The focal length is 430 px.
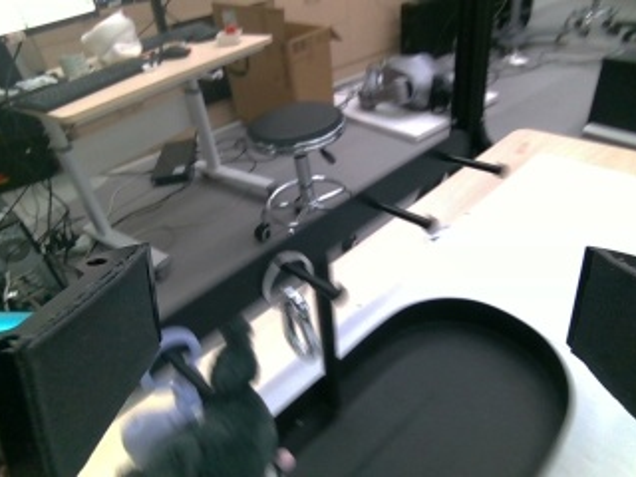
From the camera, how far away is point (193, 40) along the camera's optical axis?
5.276ft

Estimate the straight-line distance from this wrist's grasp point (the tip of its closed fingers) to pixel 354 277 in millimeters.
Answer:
381

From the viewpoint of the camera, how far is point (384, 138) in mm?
2234

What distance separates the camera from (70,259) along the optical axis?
1.663 meters

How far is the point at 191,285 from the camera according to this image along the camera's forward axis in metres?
1.498

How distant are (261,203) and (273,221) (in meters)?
0.224

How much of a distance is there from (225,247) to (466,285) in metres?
1.307

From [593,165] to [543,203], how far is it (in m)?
0.145

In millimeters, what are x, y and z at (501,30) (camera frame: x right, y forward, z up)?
(1383, 3214, 1563)

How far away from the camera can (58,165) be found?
238.2cm

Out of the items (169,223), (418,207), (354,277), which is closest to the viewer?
(354,277)

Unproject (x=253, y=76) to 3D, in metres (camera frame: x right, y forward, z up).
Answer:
(-0.340, 2.277, 0.856)

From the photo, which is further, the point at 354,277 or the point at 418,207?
the point at 418,207

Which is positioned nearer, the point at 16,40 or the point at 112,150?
the point at 16,40

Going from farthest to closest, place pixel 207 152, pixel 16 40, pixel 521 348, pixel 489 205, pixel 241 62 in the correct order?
pixel 241 62 → pixel 207 152 → pixel 16 40 → pixel 489 205 → pixel 521 348

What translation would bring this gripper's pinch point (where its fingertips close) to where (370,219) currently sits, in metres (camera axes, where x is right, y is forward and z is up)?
(0.020, 0.131, 0.018)

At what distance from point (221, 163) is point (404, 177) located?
2.088 meters

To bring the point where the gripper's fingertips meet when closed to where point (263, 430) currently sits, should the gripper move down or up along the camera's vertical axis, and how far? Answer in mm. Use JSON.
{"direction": "down", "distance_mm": 91}

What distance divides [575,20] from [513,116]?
1624mm

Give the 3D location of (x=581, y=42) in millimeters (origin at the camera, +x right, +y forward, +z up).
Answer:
(1915, 3097, 1424)

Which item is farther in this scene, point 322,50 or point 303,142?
point 322,50

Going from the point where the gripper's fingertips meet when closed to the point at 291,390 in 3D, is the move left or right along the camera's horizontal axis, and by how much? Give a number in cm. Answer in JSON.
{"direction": "left", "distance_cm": 3.3}

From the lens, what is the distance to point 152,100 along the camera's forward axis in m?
1.761

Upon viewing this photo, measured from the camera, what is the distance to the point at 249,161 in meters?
2.211

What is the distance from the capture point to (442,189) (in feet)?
2.038

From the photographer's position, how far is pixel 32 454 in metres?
0.058

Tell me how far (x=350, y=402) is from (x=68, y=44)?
1992 millimetres
